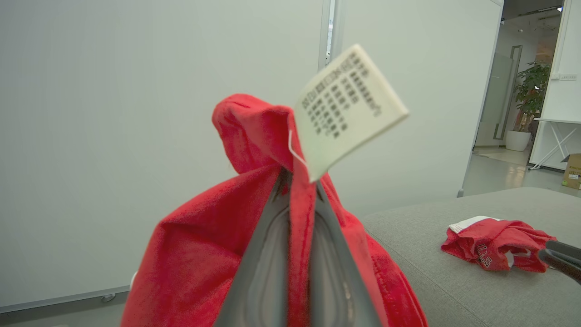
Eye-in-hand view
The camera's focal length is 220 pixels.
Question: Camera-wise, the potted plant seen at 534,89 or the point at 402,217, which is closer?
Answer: the point at 402,217

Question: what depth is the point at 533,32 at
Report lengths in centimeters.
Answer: 331.5 cm

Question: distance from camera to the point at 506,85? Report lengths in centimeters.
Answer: 346.3 cm

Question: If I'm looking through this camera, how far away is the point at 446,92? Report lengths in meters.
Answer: 1.017 m

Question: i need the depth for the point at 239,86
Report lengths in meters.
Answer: 0.655 m

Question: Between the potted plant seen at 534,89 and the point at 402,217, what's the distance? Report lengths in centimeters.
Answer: 448.1 cm

